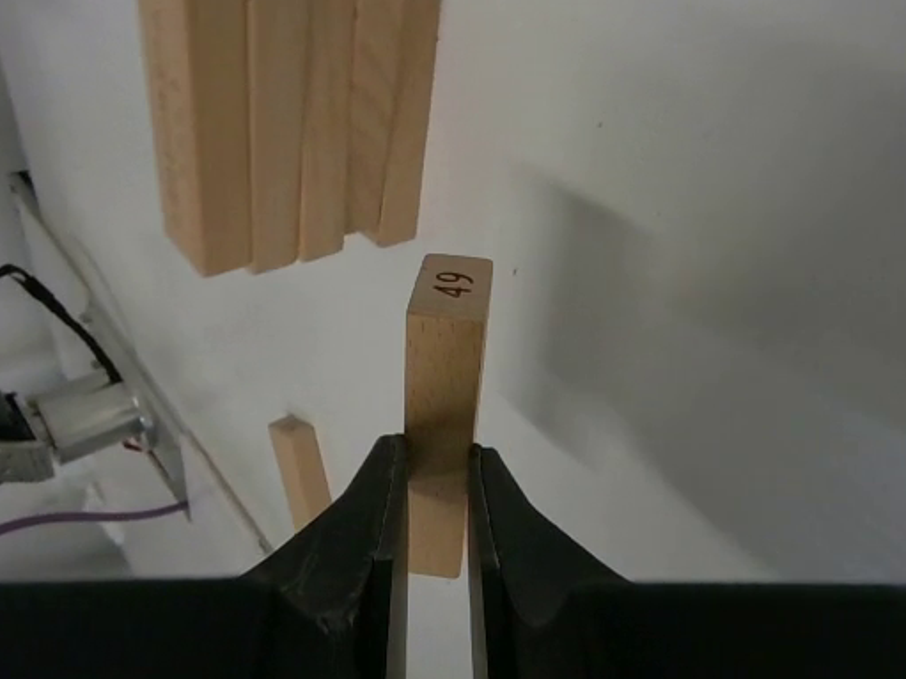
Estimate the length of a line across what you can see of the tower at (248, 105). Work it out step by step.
Real size ≈ 7.5 cm
Edge pixels: (148, 108), (430, 102)
Size in the image = √((430 - 148)² + (108 - 102)²) = 282 px
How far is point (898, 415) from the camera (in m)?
0.131
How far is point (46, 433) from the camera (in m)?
0.560
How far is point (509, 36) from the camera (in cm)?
17.0
